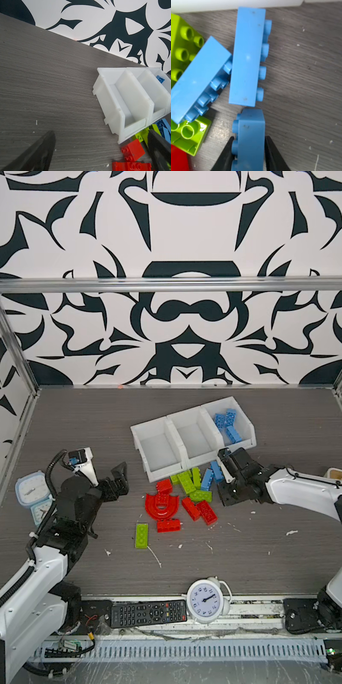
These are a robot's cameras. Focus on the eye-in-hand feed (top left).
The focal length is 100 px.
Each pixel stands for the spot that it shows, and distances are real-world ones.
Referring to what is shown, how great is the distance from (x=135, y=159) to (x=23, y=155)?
0.226 metres

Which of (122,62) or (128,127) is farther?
(122,62)

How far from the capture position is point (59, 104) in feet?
0.867

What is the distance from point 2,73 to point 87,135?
25.5 cm

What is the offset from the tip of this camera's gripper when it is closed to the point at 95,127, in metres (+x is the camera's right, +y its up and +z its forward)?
(0.015, -0.055, 0.157)

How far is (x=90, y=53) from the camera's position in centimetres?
44.8

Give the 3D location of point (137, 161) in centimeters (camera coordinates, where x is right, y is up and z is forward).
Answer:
(12.9, -17.7, 22.6)

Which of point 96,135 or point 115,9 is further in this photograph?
point 115,9

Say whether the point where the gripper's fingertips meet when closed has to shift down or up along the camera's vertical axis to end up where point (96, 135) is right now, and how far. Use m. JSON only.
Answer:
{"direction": "down", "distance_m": 0.068}

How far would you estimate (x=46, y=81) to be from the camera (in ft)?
0.964

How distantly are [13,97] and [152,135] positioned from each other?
27.7cm

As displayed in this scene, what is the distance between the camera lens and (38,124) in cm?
22.6

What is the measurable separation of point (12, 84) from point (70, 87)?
0.138m

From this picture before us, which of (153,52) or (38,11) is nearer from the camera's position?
(38,11)

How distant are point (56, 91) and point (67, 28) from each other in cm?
34.1

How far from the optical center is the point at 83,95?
0.300 m

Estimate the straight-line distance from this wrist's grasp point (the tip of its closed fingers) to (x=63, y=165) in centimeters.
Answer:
14.8

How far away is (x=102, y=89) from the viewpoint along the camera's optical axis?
0.268m

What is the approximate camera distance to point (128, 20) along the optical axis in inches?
17.12

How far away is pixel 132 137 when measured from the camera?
257 mm

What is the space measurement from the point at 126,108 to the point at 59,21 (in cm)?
46.7

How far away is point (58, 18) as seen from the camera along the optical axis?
1.490ft

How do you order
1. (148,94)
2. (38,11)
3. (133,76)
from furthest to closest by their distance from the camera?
(38,11) → (148,94) → (133,76)

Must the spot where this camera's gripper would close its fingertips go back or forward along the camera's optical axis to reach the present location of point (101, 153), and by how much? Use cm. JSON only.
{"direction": "forward", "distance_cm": 12.6}

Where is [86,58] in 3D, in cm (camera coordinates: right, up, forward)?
(0.7, 11.3, 42.2)

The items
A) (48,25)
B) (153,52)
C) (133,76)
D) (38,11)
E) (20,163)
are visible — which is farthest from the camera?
(153,52)

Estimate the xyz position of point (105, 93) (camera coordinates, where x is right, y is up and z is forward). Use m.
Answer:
(0.056, -0.021, 0.253)
